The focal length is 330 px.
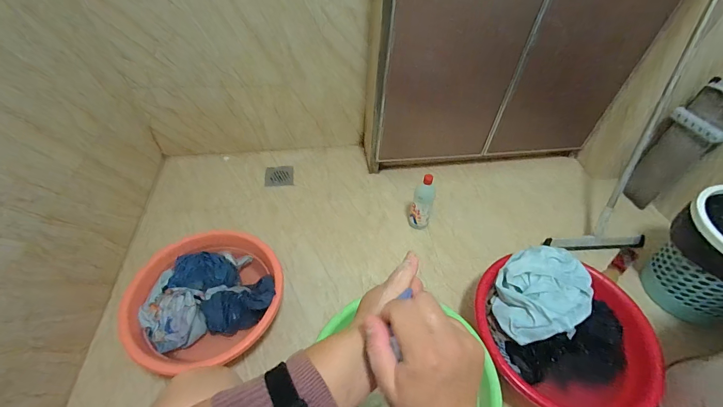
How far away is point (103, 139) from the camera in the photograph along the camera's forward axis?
0.849 metres

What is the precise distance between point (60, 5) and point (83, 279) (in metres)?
0.629

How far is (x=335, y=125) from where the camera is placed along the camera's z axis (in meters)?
1.175

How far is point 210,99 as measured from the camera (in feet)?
3.440

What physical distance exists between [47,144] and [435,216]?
0.974 metres

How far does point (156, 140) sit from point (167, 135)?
38 mm

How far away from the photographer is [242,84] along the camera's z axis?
3.358ft

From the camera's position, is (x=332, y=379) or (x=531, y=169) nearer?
(x=332, y=379)

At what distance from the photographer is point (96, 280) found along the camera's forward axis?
81.3 cm

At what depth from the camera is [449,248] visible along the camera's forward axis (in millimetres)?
970

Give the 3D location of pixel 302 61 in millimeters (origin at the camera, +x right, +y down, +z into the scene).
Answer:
(-178, -428, 1006)

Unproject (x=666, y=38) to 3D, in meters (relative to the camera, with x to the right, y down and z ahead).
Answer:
(0.812, -0.437, 0.888)

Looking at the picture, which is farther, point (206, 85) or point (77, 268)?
point (206, 85)

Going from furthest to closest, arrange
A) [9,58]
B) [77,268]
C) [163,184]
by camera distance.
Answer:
[163,184]
[77,268]
[9,58]

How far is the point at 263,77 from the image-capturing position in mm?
1016

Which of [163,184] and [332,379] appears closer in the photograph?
[332,379]

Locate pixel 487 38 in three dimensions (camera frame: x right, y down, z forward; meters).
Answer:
(0.336, -0.439, 0.889)

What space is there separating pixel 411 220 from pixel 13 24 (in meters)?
1.012

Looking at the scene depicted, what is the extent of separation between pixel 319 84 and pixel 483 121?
1.743ft

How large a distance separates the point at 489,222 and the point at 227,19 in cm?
94.7

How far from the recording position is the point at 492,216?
1.062 metres

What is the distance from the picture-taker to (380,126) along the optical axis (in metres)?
1.016

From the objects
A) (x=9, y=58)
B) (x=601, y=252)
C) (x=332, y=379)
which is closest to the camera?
(x=332, y=379)
